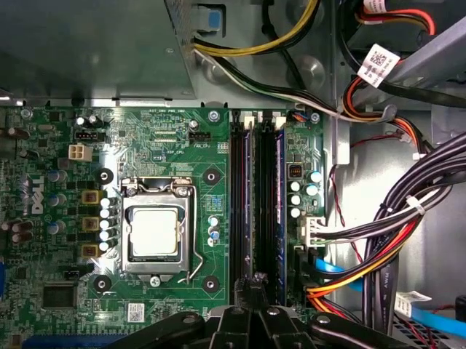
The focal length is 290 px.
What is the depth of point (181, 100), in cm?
21.4
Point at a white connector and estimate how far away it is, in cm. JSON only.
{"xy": [78, 152], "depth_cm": 19.1}
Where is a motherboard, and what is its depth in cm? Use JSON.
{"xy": [138, 211], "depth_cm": 19.6}
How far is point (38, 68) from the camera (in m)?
0.162
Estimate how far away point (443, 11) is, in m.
0.167
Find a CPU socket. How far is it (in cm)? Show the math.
Position in the image: (157, 203)
Edge pixels: (157, 177), (157, 275)
Span in pixels = 275 - 177 = 98 px
True span ~ 6.7 cm
Distance from the camera = focal length * true span / span in pixels = 290 * 6.7 / 98 = 19.8 cm
